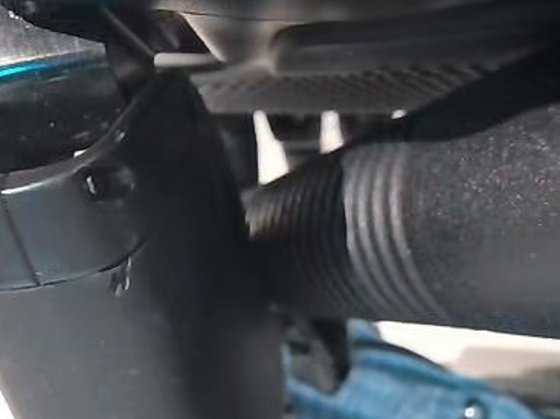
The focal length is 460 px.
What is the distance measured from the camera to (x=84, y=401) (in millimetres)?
66

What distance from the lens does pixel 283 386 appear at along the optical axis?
0.084 meters

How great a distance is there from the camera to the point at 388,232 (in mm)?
63

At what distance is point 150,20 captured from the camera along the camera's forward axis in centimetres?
6.5

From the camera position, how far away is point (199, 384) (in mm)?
69

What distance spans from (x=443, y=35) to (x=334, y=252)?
33 millimetres

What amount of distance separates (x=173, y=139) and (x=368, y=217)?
0.029m

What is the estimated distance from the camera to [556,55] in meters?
0.061

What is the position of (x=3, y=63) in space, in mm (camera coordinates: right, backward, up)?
(-35, -62, 18)

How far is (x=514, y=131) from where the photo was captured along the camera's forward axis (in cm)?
5.8

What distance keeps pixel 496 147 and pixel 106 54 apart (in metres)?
0.051

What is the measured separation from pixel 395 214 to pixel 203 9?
0.115 feet

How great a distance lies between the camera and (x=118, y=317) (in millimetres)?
61

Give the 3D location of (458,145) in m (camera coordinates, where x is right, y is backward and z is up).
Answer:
(0.024, -0.062, 0.008)

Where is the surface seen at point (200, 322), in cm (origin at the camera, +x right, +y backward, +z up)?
(-1.2, -6.7, -1.7)

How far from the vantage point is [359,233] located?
0.065 m

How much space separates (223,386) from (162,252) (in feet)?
0.083
